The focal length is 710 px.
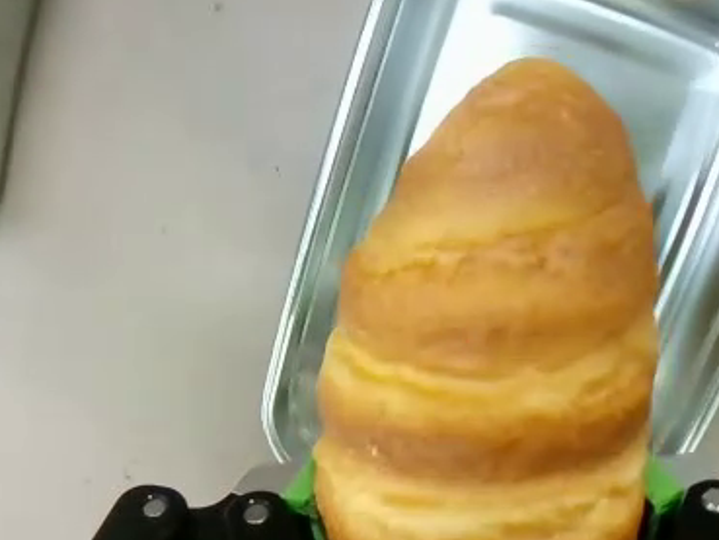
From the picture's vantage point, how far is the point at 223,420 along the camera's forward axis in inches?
11.23

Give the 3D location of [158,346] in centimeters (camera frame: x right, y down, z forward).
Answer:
(-8.3, 3.2, 28.0)

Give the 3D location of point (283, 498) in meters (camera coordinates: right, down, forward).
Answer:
(-0.013, 0.038, 0.112)

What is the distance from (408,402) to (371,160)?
131 mm

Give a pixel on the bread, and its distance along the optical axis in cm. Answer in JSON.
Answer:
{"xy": [491, 359], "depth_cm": 9.1}

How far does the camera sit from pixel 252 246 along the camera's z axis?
259 millimetres

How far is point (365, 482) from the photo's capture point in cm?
9.9

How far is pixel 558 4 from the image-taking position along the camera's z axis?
0.208m

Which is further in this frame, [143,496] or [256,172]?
[256,172]

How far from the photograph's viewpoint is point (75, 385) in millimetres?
297

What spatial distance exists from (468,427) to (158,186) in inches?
7.79

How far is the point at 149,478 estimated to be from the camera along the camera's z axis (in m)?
0.304

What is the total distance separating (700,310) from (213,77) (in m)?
0.186

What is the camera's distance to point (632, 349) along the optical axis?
3.71 inches

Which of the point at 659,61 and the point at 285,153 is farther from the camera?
the point at 285,153

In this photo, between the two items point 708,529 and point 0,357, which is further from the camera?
point 0,357

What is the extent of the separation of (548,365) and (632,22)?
15.9cm

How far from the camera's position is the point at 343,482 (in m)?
0.102
